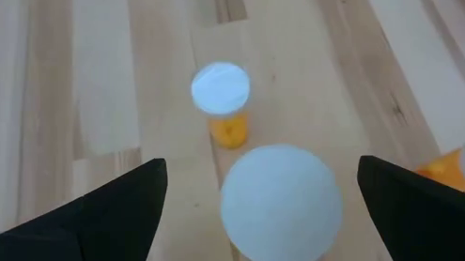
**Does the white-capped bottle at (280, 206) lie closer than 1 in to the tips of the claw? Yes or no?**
Yes.

